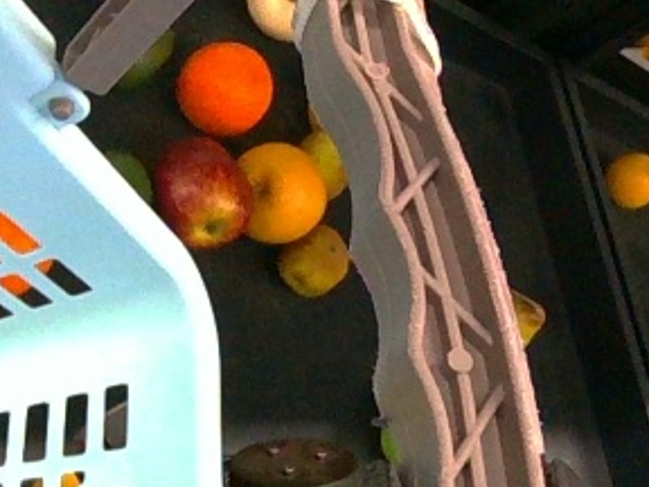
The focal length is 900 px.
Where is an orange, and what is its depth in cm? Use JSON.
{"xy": [226, 84], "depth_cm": 71.9}
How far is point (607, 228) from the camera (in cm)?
108.7
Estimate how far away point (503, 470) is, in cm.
9.0
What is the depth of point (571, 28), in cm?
116.8
